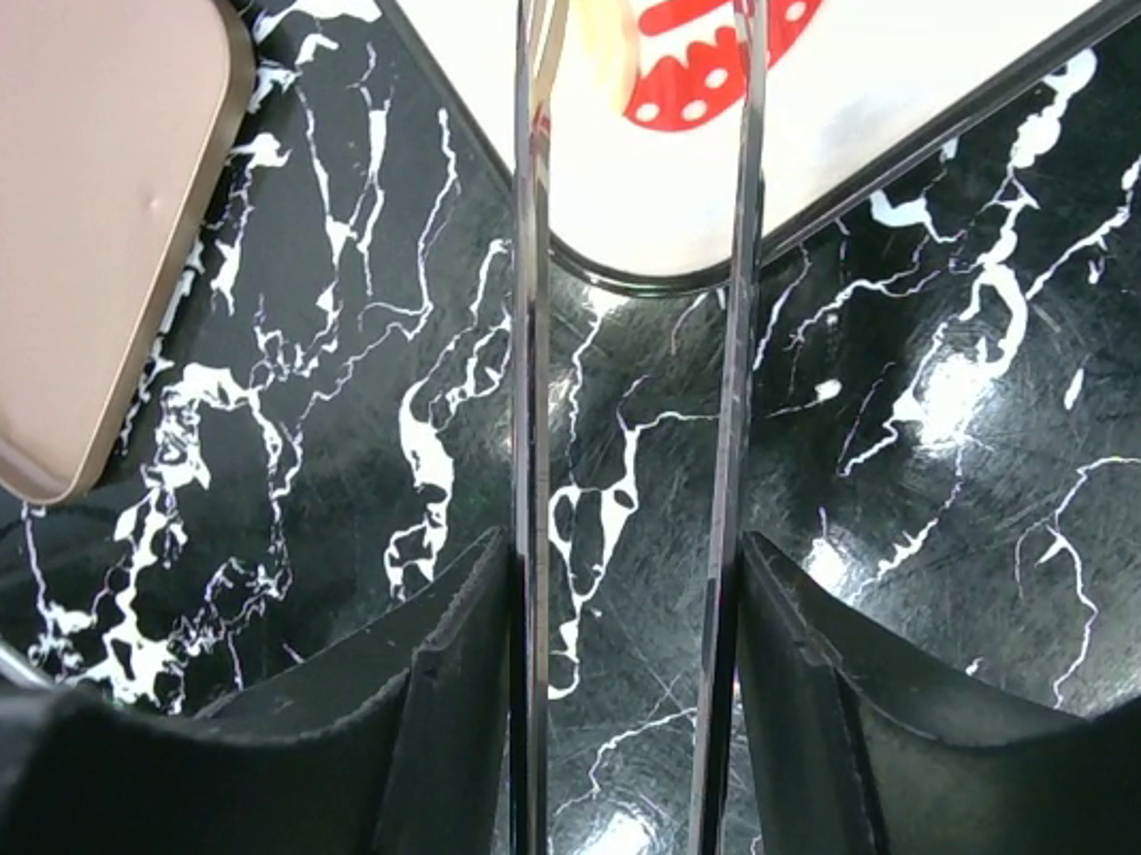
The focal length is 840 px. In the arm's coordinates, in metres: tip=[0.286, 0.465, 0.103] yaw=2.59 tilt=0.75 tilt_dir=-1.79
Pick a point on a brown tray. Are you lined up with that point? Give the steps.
Brown tray: pixel (97, 71)
Going straight down, the gripper lands at: (717, 460)
Gap right in the picture ~ -0.188 m
Gap up in the picture ~ 0.113 m
Picture right, in the arm's axes = (cos(yaw), sin(yaw)) = (cos(2.59), sin(2.59)) = (-0.852, 0.524)
Picture up, in the arm's axes = (-sin(yaw), cos(yaw)) = (-0.524, -0.852)
Move = gap right * picture right + gap up * picture up = -0.188 * (-0.852, 0.524) + 0.113 * (-0.524, -0.852) = (0.101, -0.195) m
New position = tip + move = (0.286, 0.465) + (0.101, -0.195) = (0.387, 0.270) m
Length of the move = sqrt(0.101**2 + (-0.195)**2) = 0.220 m
Lined up (within 0.02 m)? 0.220 >= 0.02, so no
